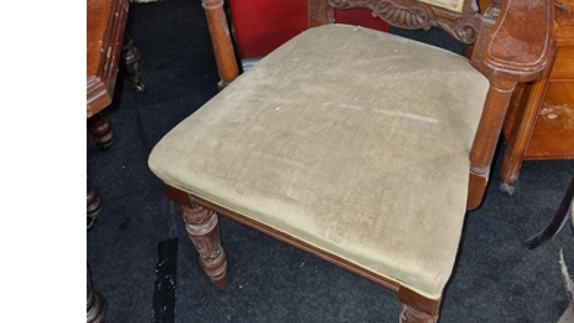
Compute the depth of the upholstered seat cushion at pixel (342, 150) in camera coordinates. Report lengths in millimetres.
1263 millimetres or so.
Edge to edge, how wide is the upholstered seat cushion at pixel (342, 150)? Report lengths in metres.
roughly 0.553 metres
